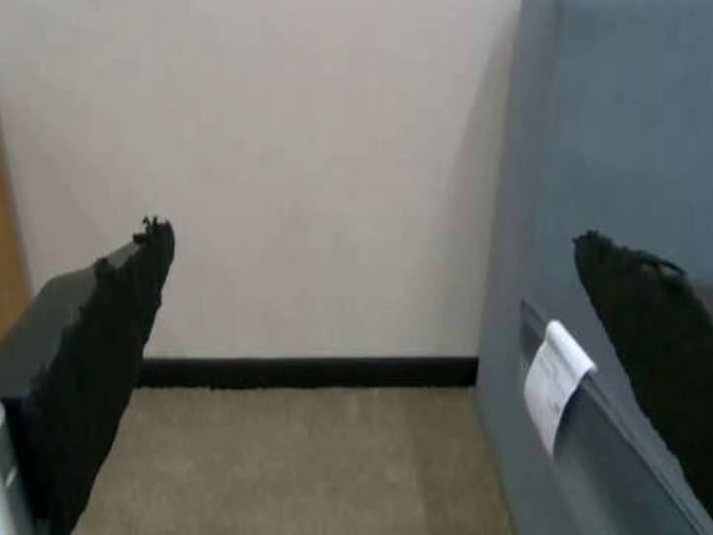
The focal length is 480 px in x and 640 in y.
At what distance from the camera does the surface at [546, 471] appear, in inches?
25.0in.
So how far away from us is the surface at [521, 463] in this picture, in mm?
721mm.
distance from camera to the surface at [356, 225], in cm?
86.9cm.
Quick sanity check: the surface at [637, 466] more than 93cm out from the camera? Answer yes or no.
No.
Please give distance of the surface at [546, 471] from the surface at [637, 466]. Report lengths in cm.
21.5cm.
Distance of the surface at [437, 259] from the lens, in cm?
90.5cm.
